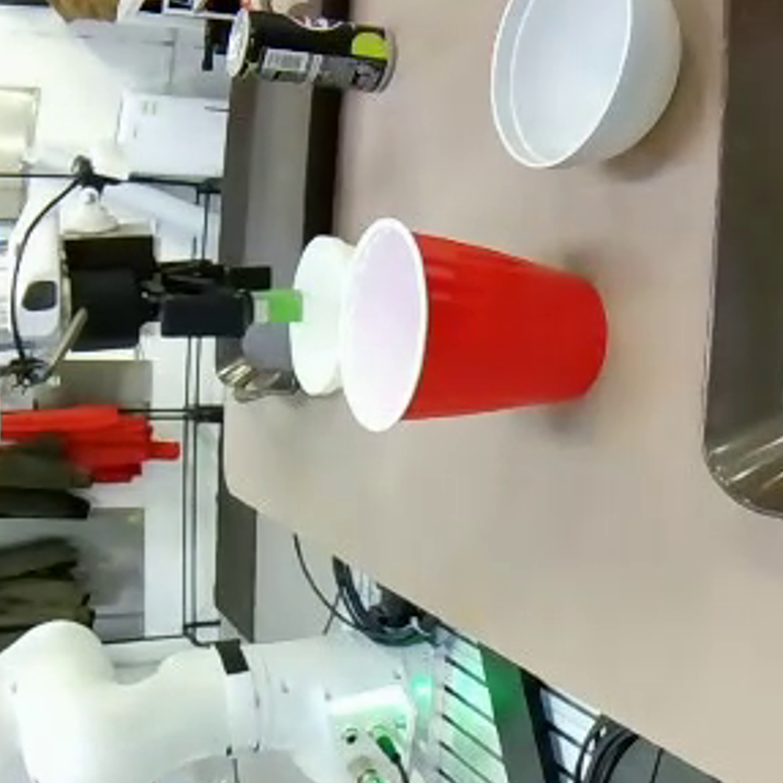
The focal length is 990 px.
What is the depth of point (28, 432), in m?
3.943
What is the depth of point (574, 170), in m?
0.490
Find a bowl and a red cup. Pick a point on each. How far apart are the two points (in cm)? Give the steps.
Bowl: at (587, 47), depth ≈ 45.7 cm
Red cup: at (462, 328), depth ≈ 41.6 cm
Offset across the image ≈ 17.0 cm
Depth offset = 45.7 − 41.6 = 4.1 cm
Total distance = √(offset across the image² + depth offset²) = √(17.0² + 4.1²) = 17.5 cm
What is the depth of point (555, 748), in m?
0.797
